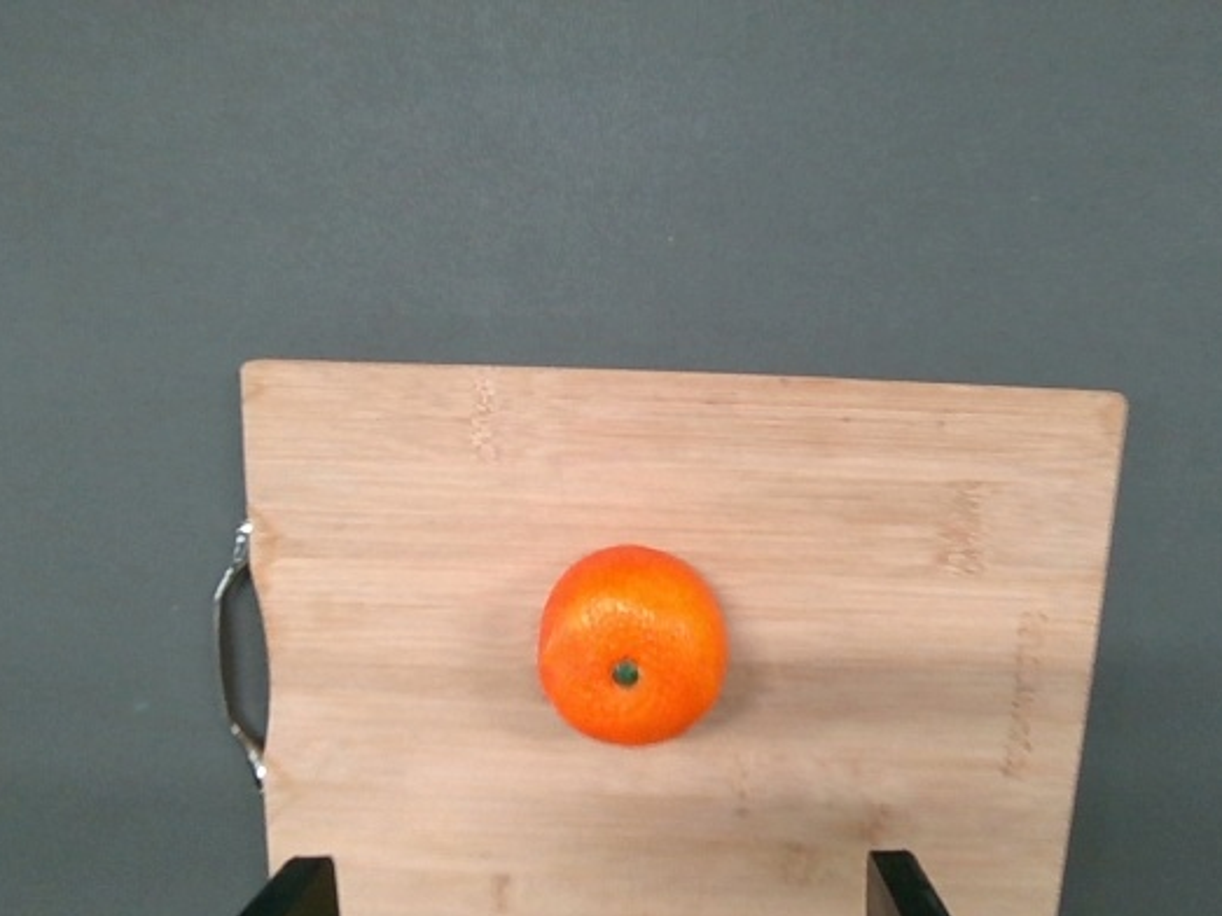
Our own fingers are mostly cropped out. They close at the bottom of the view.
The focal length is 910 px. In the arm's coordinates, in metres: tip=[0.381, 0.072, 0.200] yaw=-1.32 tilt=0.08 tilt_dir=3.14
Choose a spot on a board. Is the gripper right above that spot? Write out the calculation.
Board: pixel (898, 538)
Going straight down, the gripper lands at: (641, 686)
Offset right in the image: about 0.097 m
Offset up in the image: about 0.041 m
Image right, in the arm's axes = (cos(yaw), sin(yaw)) = (cos(-1.32), sin(-1.32)) = (0.248, -0.969)
Image up, in the arm's axes = (-sin(yaw), cos(yaw)) = (0.969, 0.248)
Move = offset right * image right + offset up * image up = 0.097 * (0.248, -0.969) + 0.041 * (0.969, 0.248) = (0.064, -0.084) m
New position = tip + move = (0.381, 0.072) + (0.064, -0.084) = (0.445, -0.012) m
Length of the move = sqrt(0.064^2 + (-0.084)^2) = 0.106 m
Lined up (within 0.02 m)? 0.106 >= 0.02, so no
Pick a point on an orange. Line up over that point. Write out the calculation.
Orange: pixel (634, 643)
Going straight down, the gripper lands at: (641, 686)
Offset right in the image: about -0.001 m
Offset up in the image: about 0.015 m
Image right, in the arm's axes = (cos(yaw), sin(yaw)) = (cos(-1.32), sin(-1.32)) = (0.248, -0.969)
Image up, in the arm's axes = (-sin(yaw), cos(yaw)) = (0.969, 0.248)
Move = offset right * image right + offset up * image up = -0.001 * (0.248, -0.969) + 0.015 * (0.969, 0.248) = (0.014, 0.005) m
New position = tip + move = (0.381, 0.072) + (0.014, 0.005) = (0.395, 0.077) m
Length of the move = sqrt(0.014^2 + 0.005^2) = 0.015 m
Already lined up (within 0.02 m)? 0.015 < 0.02, so yes
